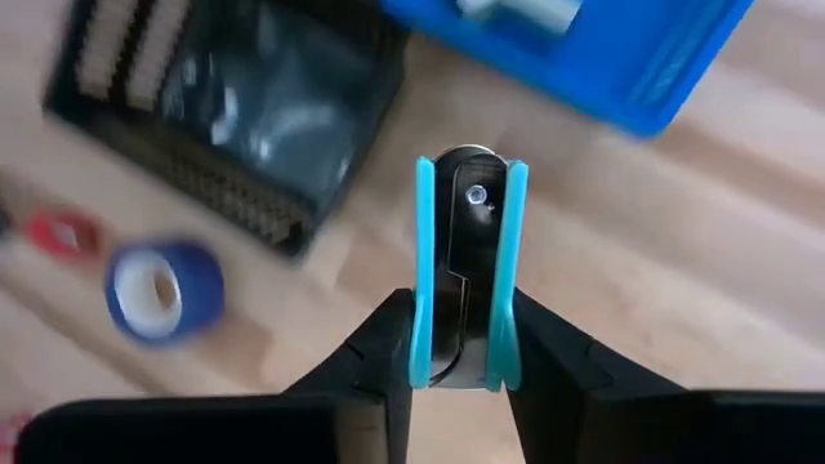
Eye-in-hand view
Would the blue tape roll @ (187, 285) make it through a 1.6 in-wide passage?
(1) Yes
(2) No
2

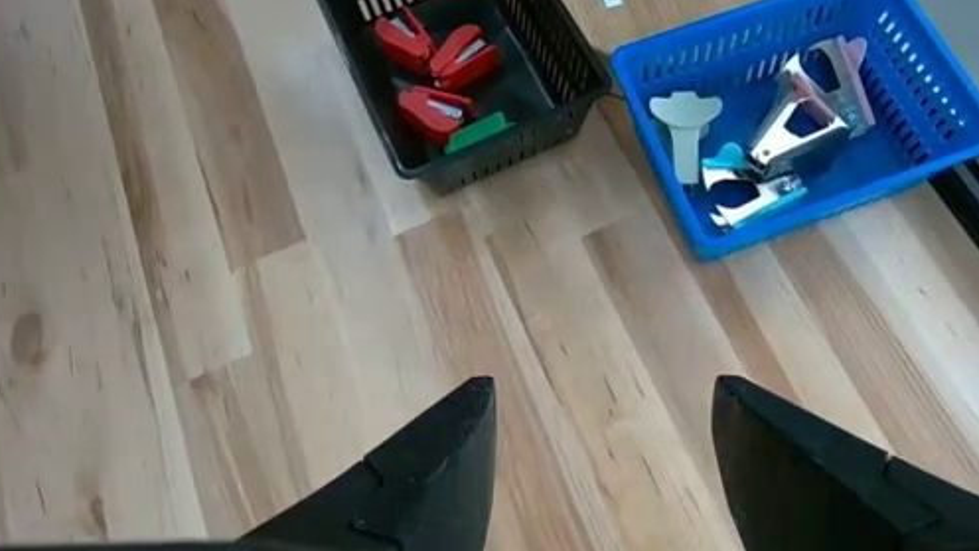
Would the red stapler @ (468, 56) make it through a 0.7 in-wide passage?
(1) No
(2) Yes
1

